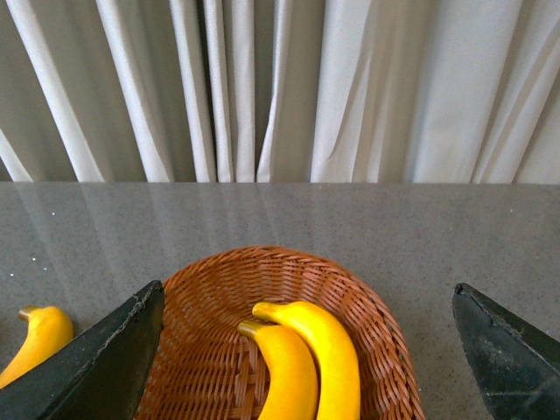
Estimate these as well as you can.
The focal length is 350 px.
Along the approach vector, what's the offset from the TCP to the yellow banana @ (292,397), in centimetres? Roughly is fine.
about 8 cm
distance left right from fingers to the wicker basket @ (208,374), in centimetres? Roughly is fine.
7 cm left
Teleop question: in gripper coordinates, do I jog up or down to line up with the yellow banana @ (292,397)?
down
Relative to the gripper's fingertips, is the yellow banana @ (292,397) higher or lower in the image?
lower
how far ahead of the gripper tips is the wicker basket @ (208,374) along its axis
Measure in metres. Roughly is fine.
about 0.13 m
